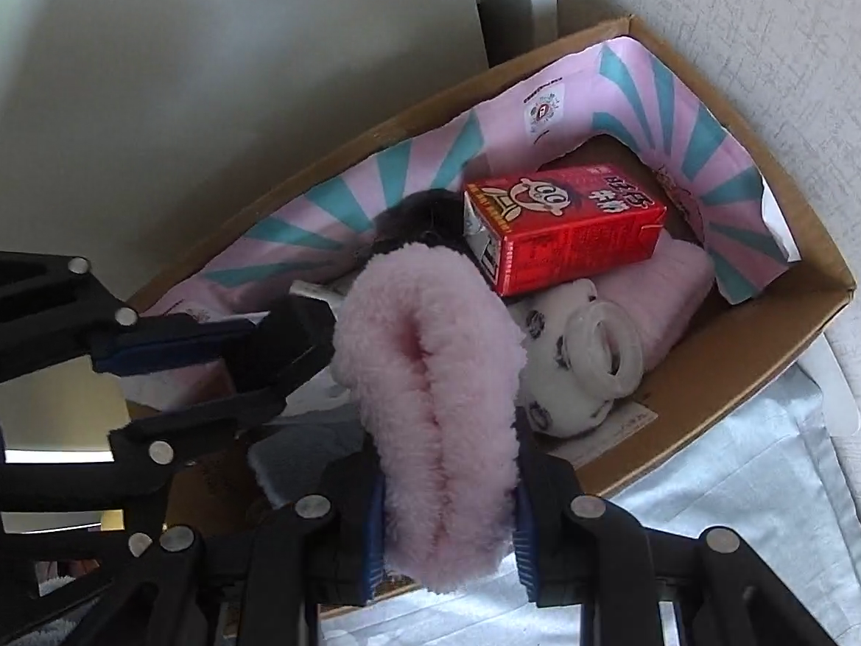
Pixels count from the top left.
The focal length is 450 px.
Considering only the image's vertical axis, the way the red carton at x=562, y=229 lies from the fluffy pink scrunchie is up.
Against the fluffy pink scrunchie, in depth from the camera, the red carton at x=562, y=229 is farther.
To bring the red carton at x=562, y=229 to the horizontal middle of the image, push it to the left.
